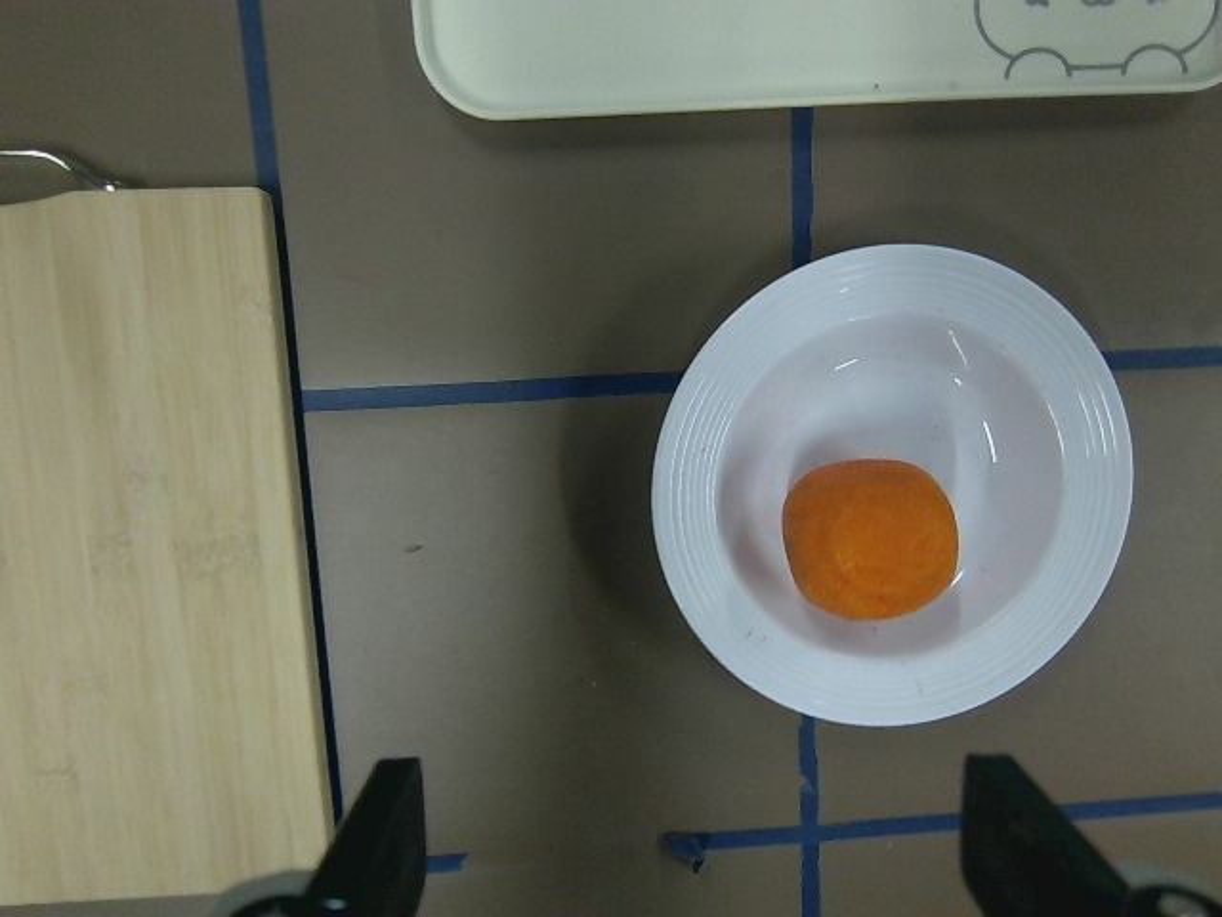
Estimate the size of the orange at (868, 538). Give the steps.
Actual span ≈ 7.2 cm
Edges: (785, 538), (957, 538)
Span in the image = 957 - 785 = 172 px
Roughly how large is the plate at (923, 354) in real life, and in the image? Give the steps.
Actual span ≈ 22.3 cm
Edges: (892, 245), (892, 725)
Span in the image = 725 - 245 = 480 px
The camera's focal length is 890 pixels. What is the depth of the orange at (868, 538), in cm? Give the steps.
Depth = focal length × actual span / span in the image = 890 × 7.2 / 172 = 37.3 cm
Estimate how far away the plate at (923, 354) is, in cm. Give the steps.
Depth = focal length × actual span / span in the image = 890 × 22.3 / 480 = 41.3 cm
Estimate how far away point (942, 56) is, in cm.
40.2
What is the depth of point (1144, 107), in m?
0.416
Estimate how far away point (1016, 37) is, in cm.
40.4
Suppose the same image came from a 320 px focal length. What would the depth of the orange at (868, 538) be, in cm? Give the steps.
Depth = focal length × actual span / span in the image = 320 × 7.2 / 172 = 13.4 cm
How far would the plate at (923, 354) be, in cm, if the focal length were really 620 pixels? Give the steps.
Depth = focal length × actual span / span in the image = 620 × 22.3 / 480 = 28.8 cm
